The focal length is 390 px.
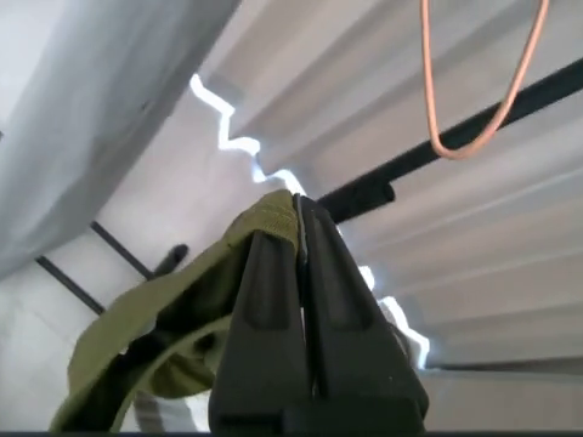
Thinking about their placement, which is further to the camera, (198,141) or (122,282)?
(198,141)

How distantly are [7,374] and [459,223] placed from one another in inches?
47.23

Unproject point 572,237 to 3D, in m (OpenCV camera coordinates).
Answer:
(0.745, 0.050, 1.101)

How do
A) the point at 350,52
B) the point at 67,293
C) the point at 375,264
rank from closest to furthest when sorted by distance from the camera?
the point at 67,293
the point at 350,52
the point at 375,264

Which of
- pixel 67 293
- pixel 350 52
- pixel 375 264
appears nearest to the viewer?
pixel 67 293

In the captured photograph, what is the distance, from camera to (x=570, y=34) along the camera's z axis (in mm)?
855

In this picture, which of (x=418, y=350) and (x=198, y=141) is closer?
(x=198, y=141)

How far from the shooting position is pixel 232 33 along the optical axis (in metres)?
1.118

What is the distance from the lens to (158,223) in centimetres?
103.3

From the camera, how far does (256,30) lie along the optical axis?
1089 millimetres

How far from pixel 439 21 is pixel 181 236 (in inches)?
32.23

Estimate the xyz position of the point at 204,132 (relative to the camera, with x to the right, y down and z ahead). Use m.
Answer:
(-0.277, -0.274, 1.233)

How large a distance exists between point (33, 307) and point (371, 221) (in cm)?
100.1

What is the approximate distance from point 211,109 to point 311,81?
0.357 meters

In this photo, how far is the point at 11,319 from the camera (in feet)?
2.452

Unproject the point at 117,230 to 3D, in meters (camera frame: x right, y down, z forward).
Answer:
(-0.436, 0.028, 0.950)

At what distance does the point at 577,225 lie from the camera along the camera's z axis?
1.074 metres

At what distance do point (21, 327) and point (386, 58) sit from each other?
103.1 centimetres

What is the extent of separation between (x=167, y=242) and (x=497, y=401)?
3.538ft

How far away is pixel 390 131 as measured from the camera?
1.141m

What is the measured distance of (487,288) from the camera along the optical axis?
1321mm

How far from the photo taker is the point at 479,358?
1407mm

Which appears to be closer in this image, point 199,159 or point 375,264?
point 199,159
